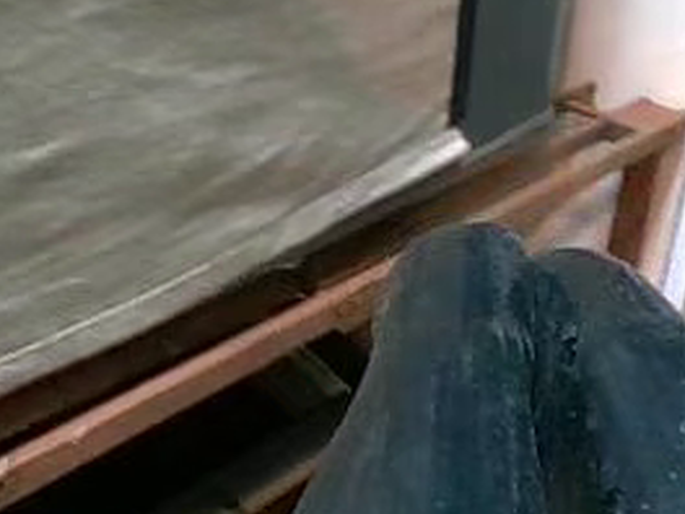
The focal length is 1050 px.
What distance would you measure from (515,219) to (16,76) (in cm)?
29.6

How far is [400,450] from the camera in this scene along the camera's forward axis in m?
0.065

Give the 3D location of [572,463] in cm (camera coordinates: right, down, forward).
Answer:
(1.5, 1.4, 7.0)

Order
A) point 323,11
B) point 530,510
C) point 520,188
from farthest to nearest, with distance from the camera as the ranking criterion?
point 520,188 → point 323,11 → point 530,510

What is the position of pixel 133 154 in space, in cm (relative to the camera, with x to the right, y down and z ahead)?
(-6.9, -3.5, 35.6)

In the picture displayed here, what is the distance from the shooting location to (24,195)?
1.093 ft

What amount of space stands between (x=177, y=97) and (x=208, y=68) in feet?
0.050

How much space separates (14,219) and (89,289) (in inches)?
1.61

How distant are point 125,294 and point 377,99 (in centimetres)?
13.4

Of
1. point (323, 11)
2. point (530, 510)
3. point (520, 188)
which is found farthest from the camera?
point (520, 188)

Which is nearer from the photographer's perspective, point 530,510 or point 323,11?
point 530,510

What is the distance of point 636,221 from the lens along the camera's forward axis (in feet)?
2.226

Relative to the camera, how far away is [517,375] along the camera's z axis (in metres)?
0.072

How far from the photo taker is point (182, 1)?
34.6 cm

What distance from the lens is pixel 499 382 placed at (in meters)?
0.070

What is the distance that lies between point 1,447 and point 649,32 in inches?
17.91

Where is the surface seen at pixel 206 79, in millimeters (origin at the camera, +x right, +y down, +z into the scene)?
(-47, -62, 365)

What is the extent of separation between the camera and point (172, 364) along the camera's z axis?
1.376 ft

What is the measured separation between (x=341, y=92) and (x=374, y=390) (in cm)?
35.4

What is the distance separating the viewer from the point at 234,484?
58.0cm

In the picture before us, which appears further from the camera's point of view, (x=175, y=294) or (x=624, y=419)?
(x=175, y=294)

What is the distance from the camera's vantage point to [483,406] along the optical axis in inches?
2.66
